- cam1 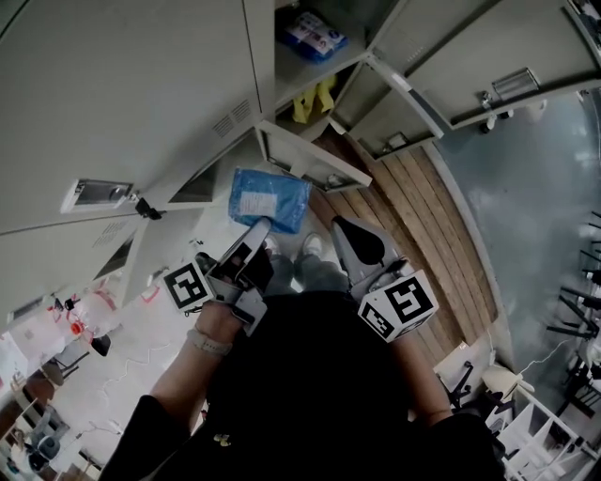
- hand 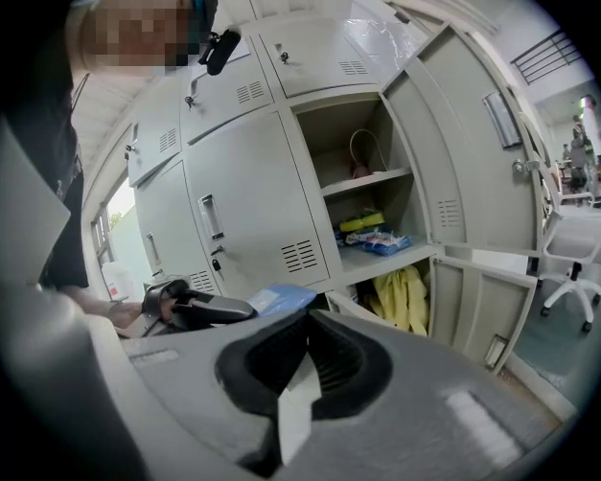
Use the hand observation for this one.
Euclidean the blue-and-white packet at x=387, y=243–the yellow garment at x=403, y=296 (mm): 215
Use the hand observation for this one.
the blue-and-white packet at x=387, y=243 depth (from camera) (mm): 347
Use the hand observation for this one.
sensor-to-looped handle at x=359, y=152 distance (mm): 619
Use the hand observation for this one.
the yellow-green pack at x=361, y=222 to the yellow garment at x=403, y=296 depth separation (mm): 147
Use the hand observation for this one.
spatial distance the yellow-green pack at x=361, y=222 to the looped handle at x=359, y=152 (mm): 378
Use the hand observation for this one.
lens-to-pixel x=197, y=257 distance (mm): 352
